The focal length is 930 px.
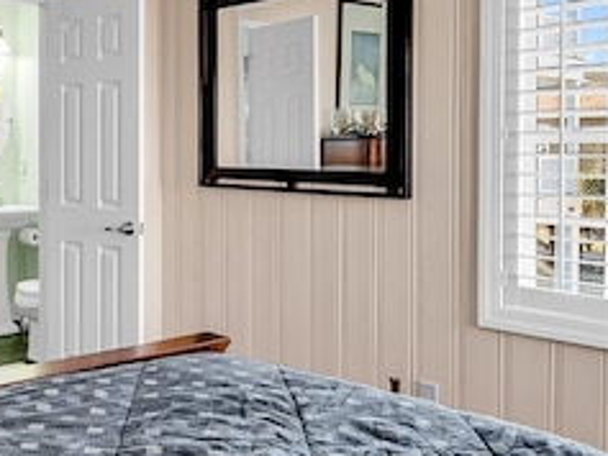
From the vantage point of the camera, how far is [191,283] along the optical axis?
5172 millimetres

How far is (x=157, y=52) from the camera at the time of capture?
5.30 meters

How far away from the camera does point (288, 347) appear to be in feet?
15.3

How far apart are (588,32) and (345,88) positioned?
1.12 m

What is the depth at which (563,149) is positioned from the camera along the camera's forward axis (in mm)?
3741

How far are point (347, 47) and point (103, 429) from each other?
119 inches

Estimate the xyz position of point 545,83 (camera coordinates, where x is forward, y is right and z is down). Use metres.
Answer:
(3.80, 0.88, -0.54)

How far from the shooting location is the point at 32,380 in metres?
2.11

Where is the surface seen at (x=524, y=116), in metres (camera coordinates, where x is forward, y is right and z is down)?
(3.85, 0.82, -0.42)

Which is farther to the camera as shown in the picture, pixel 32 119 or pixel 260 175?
pixel 32 119

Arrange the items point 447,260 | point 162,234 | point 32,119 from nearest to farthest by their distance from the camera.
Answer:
point 447,260 → point 162,234 → point 32,119

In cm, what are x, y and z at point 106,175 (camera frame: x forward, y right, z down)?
(447, -96, -26)

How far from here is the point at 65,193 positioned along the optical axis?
4.65m

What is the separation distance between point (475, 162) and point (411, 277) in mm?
572

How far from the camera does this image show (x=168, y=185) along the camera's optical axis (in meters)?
5.29

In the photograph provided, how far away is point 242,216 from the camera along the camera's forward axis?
491 centimetres

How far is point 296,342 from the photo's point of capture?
4.64 meters

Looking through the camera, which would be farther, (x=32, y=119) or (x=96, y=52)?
(x=32, y=119)

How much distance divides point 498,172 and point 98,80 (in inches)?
74.7

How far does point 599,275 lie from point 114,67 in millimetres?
2295

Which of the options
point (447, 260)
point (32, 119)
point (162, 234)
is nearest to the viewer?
point (447, 260)

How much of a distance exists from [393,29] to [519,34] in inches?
23.0
